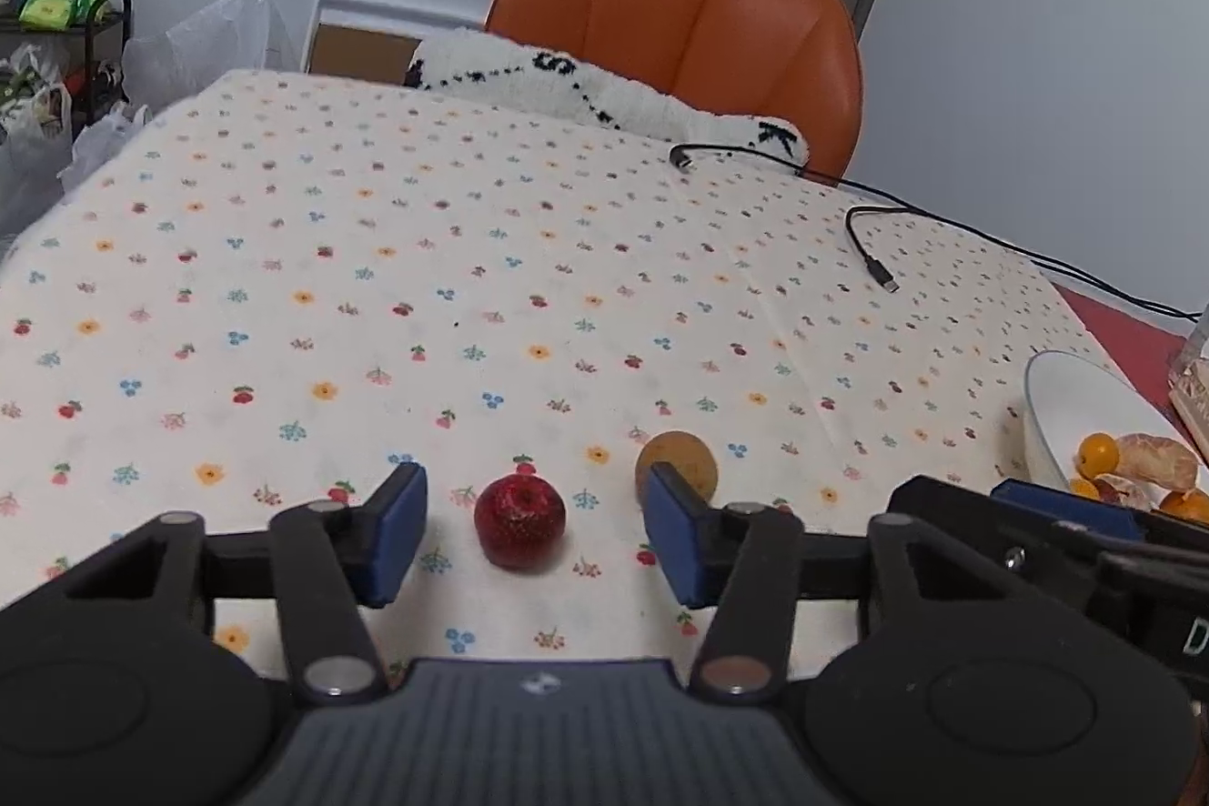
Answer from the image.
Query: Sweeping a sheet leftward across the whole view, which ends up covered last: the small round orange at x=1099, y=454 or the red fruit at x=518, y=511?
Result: the red fruit
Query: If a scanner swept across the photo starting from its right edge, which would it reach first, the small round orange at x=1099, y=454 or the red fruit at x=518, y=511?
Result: the small round orange
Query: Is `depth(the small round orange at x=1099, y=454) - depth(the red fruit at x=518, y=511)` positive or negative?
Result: positive
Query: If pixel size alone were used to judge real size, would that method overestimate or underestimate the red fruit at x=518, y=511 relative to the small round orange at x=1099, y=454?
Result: overestimate
